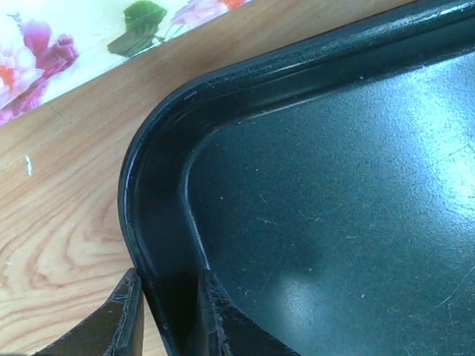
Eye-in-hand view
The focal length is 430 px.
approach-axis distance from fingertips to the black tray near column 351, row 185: 0.014 metres
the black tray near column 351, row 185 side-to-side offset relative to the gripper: 0.057 metres right
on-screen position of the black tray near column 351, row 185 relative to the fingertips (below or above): above
